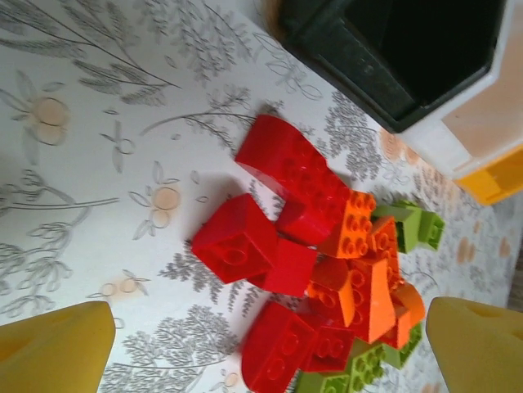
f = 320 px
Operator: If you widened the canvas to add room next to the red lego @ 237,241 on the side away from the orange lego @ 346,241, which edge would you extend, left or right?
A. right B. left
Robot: B.
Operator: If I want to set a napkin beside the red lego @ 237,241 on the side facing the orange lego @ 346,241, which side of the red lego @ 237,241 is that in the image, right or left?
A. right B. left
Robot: A.
